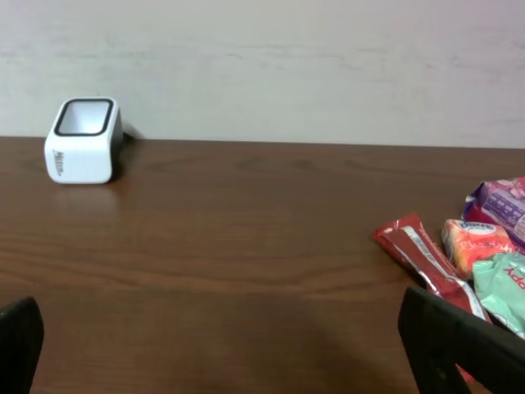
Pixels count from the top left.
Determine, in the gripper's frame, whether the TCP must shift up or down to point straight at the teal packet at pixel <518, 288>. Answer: down
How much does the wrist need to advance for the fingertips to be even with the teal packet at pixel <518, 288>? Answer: approx. 14.4 cm
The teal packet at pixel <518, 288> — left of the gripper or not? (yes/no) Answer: no
